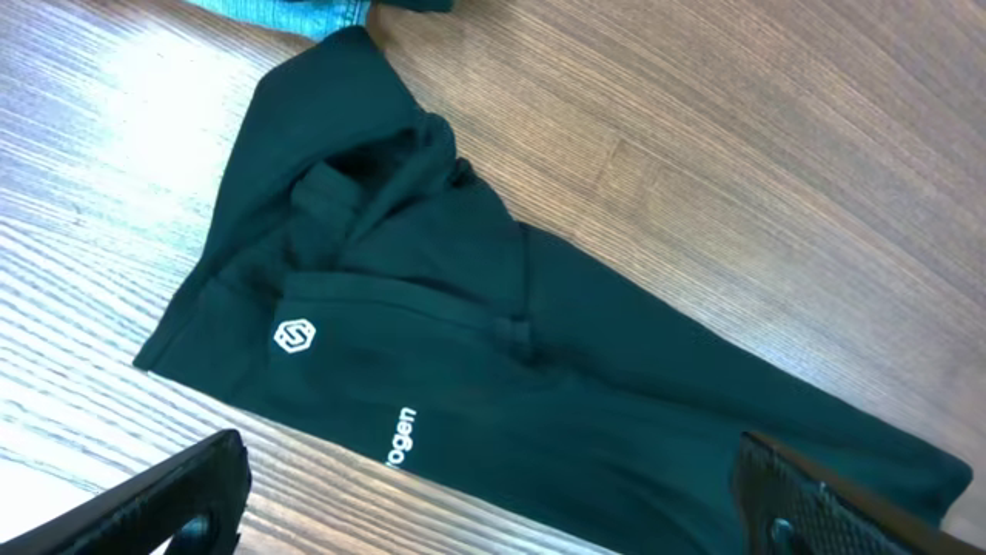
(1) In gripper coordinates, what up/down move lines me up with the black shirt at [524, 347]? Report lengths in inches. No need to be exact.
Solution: 4 inches down.
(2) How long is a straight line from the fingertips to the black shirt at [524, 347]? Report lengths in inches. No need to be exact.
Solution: 9 inches.
